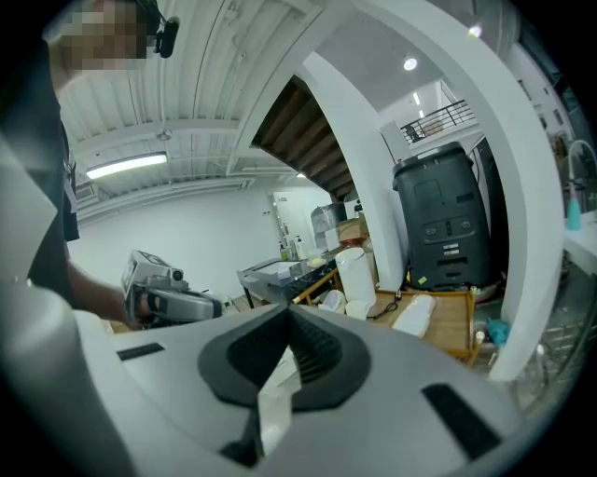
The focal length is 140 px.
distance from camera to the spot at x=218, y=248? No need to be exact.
9 feet

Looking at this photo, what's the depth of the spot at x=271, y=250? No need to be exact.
11 feet

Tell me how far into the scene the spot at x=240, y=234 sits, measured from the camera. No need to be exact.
10 feet

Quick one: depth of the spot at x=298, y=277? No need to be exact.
2 feet

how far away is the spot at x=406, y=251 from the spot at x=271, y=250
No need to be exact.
9 feet

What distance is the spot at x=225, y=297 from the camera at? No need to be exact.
9 feet

